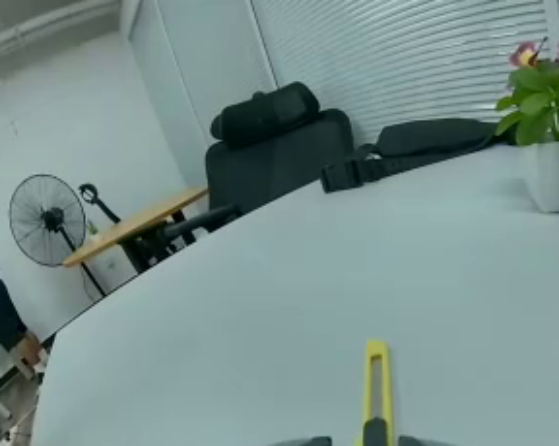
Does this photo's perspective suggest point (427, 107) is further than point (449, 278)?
Yes

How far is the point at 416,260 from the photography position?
0.21 meters

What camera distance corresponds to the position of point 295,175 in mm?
1075

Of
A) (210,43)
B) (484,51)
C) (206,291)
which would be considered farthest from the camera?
(210,43)

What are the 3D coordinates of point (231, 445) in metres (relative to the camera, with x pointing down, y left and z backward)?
(0.108, 0.030, -0.124)

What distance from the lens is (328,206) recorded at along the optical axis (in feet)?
1.44

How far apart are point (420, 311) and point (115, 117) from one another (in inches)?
138.43

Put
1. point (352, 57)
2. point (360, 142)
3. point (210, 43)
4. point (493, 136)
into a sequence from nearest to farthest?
point (493, 136), point (352, 57), point (360, 142), point (210, 43)

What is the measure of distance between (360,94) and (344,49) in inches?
6.27

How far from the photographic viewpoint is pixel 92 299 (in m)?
3.13

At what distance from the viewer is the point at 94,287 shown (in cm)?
312.3

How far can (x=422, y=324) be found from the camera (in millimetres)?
146

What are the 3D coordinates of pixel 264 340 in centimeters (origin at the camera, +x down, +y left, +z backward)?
(8.0, 1.3, -19.6)

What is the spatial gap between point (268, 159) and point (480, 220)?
3.127ft

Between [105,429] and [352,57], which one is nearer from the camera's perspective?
[105,429]

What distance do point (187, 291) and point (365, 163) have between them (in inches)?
13.36

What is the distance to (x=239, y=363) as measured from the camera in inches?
7.24

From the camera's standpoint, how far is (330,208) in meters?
0.43

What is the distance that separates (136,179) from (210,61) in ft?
5.98

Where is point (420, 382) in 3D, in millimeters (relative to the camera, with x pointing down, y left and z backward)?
(74, -63, -111)

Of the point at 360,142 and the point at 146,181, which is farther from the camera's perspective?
the point at 146,181

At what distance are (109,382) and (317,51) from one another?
115.1 centimetres

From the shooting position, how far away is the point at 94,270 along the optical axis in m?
3.17
